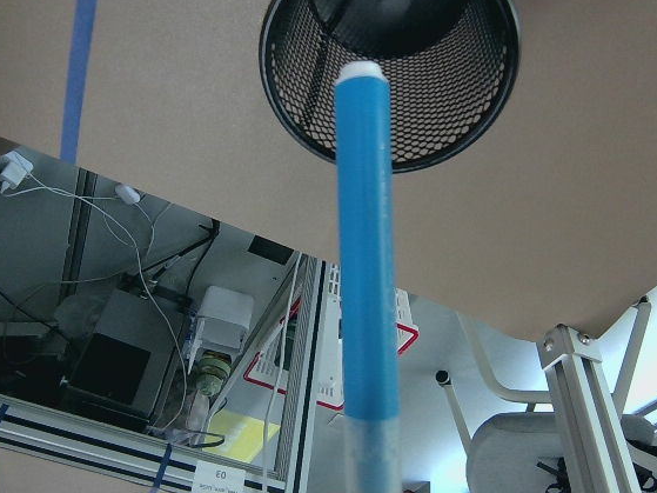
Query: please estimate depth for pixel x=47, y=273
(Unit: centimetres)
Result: Estimated at 169.8 cm.
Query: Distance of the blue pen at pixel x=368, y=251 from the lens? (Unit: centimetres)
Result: Approximately 12.7 cm.
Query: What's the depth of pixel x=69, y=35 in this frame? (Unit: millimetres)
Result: Roughly 297 mm.
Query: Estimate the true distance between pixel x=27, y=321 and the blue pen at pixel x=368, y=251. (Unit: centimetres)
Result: Around 202.7 cm, point to point.
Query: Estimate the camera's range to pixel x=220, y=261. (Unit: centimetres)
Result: It's roughly 161.1 cm from the lens.
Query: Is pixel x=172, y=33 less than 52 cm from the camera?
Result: yes
